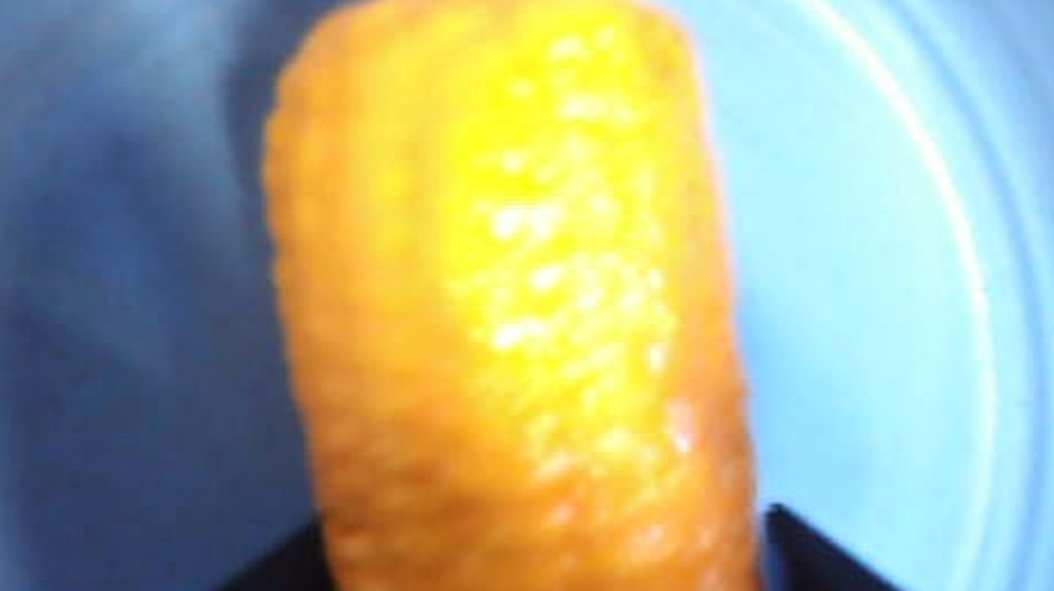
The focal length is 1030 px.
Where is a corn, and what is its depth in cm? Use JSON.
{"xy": [498, 217], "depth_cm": 8.3}
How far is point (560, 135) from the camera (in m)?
0.085
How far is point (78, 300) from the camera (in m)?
0.127
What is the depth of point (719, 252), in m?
0.099
